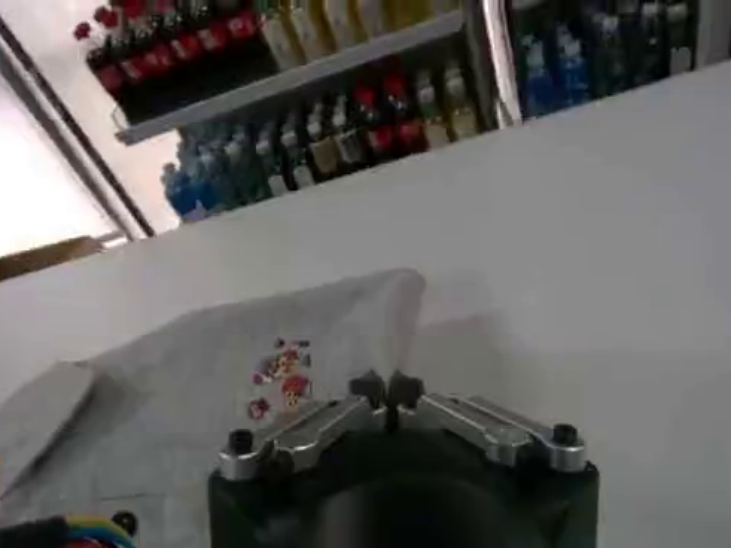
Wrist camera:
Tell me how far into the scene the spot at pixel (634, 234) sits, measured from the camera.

Approx. 29.0cm

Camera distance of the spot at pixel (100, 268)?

Approx. 50.9cm

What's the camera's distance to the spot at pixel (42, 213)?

Approx. 227.1cm

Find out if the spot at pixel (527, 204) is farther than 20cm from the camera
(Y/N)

Y

